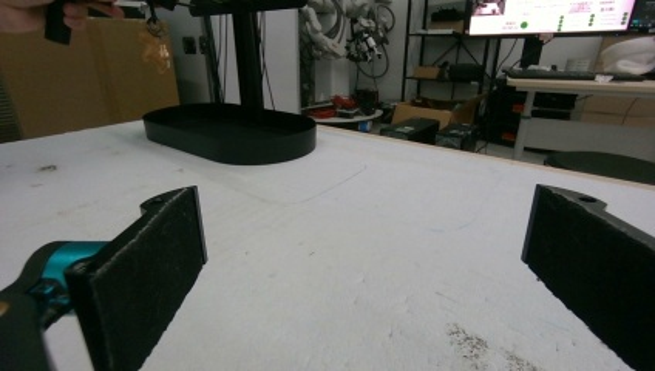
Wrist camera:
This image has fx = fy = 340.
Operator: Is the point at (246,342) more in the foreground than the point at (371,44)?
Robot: yep
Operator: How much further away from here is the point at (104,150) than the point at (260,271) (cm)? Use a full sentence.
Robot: Along the optical axis, the point at (104,150) is offset behind the point at (260,271) by 23.6 centimeters.
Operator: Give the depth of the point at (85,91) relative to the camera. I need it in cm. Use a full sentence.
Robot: From the viewpoint of this photo, the point at (85,91) is 135.5 centimeters away.
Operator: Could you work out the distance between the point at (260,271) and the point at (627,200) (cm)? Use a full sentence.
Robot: Measured in 3D, the distance from the point at (260,271) to the point at (627,200) is 33.0 centimeters.
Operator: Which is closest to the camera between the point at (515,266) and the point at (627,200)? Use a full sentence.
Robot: From the camera's viewpoint, the closer of the point at (515,266) and the point at (627,200) is the point at (515,266).
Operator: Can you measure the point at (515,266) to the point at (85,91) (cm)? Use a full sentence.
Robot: Measured point to point, the point at (515,266) and the point at (85,91) are 164.3 centimeters apart.
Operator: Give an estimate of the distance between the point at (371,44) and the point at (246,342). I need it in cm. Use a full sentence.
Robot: The estimated distance from the point at (246,342) to the point at (371,44) is 299.0 centimeters.
